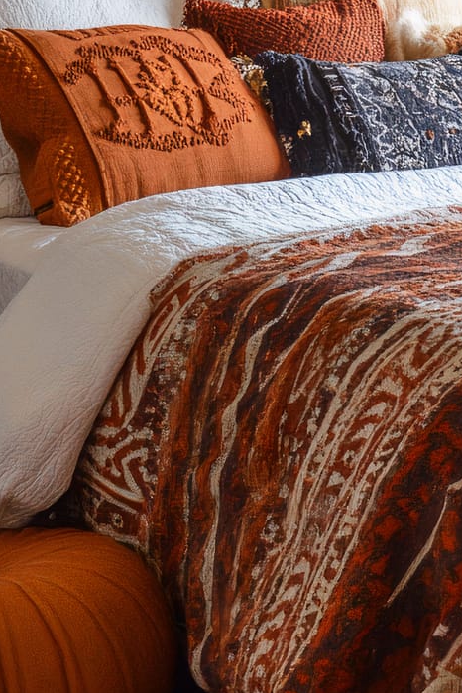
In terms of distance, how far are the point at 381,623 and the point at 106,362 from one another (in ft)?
2.18

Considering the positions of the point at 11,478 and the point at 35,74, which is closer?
the point at 11,478

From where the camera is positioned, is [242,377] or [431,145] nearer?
[242,377]

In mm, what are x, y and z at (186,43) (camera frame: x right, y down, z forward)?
(-81, -549, 2864)

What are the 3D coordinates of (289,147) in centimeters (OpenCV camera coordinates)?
(10, -35, 280)

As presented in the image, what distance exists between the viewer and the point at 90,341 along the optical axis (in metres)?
2.29

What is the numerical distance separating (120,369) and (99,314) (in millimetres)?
83

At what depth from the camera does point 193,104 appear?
2767mm

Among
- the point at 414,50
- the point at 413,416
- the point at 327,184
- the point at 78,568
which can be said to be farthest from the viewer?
the point at 414,50

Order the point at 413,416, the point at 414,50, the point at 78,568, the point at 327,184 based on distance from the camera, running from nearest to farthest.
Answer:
the point at 413,416 < the point at 78,568 < the point at 327,184 < the point at 414,50

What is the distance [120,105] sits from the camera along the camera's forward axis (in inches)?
107

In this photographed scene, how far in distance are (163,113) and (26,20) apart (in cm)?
43

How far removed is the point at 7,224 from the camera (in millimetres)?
2851

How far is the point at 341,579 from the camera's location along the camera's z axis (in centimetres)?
179

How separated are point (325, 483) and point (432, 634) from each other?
0.82ft

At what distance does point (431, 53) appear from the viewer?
3167 millimetres

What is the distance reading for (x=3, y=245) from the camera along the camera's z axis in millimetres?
2728

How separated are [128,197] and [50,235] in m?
0.15

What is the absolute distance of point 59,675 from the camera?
2.06m

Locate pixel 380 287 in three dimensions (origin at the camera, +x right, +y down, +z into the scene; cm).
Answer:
(19, -7, 200)

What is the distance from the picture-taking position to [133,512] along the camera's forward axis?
7.46ft

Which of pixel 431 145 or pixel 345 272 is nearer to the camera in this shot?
pixel 345 272

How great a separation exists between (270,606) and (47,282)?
28.4 inches
